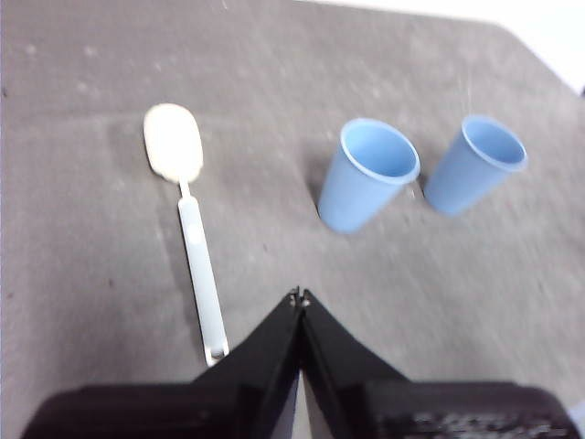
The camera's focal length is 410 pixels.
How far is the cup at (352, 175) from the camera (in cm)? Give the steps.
Physical size ≈ 11.6 cm
Edges: (318, 206), (401, 132)
Apparent size = √((401 - 318)² + (206 - 132)²) = 111 px
Distance = focal length × physical size / apparent size = 410 × 11.6 / 111 = 42.8 cm
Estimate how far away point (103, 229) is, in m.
0.383
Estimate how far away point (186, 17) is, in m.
0.623
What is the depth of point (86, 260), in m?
0.360
